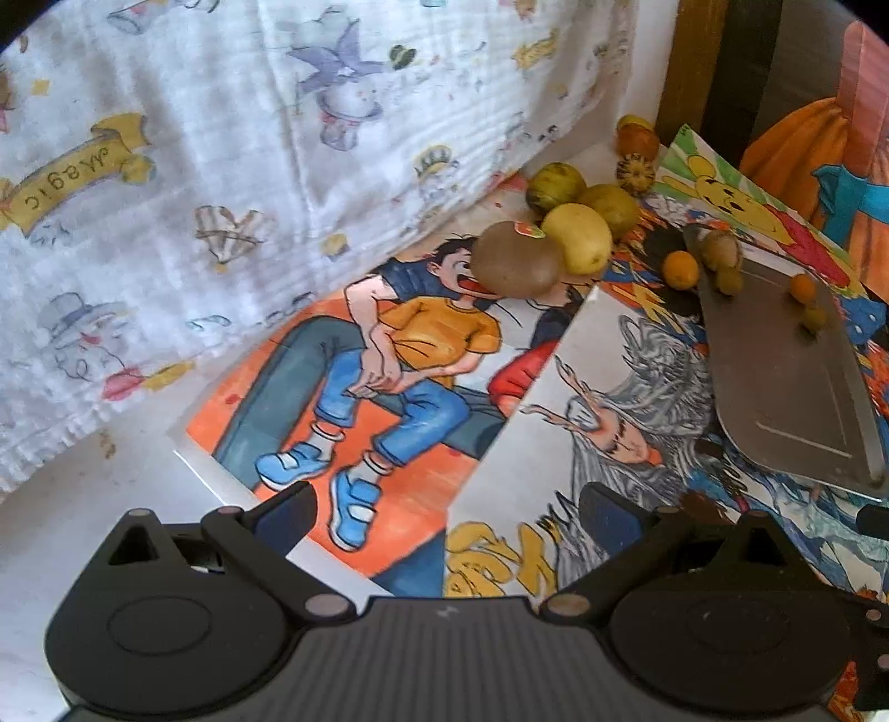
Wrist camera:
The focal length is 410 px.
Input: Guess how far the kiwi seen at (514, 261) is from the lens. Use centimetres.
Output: approximately 25.1 centimetres
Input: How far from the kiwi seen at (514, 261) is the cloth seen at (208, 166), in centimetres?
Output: approximately 18.6 centimetres
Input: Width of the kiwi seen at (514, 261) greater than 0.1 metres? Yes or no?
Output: no
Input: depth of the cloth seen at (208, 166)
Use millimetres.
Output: approximately 122 millimetres
